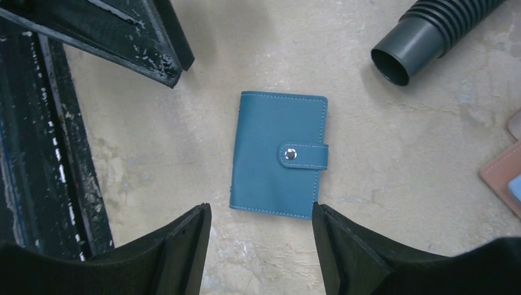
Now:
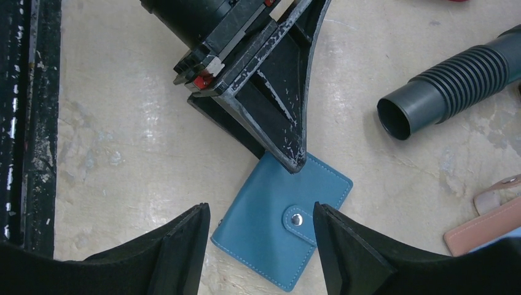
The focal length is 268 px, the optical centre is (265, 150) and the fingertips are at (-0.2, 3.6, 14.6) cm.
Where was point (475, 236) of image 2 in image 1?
[516, 164]
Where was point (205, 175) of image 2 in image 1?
[223, 172]
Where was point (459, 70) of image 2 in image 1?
out of view
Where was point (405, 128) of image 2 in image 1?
[405, 72]
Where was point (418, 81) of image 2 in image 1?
[407, 18]
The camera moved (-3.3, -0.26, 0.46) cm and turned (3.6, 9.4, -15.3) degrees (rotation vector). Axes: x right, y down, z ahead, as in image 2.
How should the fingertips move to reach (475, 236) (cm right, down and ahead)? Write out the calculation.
Same point in image 1: (516, 164)
Lens distortion: small
With the camera's turn undone = (516, 164) rotated by (-3.6, -9.4, 15.3) degrees = (434, 231)
Shift in x = 434 − 475 = -41 px
Pixels from centre = 434 − 265 = 169 px
Depth = (focal length × move right − pixels from centre × move ahead) / shift = (268 × (-3.3) − 169 × 0.46) / (-41) = (-884.4 − 77.74) / (-41) = -962.14 / (-41) = 23.5 cm
Right of the camera ≈ 18.8 cm
Down from the camera ≈ 7.7 cm
From the fingertips = (right, down, depth) − fingertips = (18.8, 7.7, 23.5) − (-0.2, 3.6, 14.6) = (19.0, 4.1, 8.9) cm
Between the fingers? no
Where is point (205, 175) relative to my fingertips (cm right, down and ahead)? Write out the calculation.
Same point in image 1: (223, 172)
Lens distortion: small
With the camera's turn undone = (223, 172) rotated by (-3.6, -9.4, 15.3) degrees = (170, 172)
Shift in x = 170 − 205 = -35 px
Pixels from centre = 170 − 265 = -95 px
Depth = (focal length × move right − pixels from centre × move ahead) / shift = (268 × (-3.3) − (-95) × 0.46) / (-35) = (-884.4 − (-43.7)) / (-35) = -840.7 / (-35) = 24.0 cm
Right of the camera = (x − centre x) × depth / focal length = (205 − 265) × 24.0 / 268 = -5.4 cm
Down from the camera = (y − centre y) × depth / focal length = (175 − 150) × 24.0 / 268 = 2.2 cm
From the fingertips = (right, down, depth) − fingertips = (-5.4, 2.2, 24.0) − (-0.2, 3.6, 14.6) = (-5.2, -1.4, 9.4) cm
Between the fingers? no
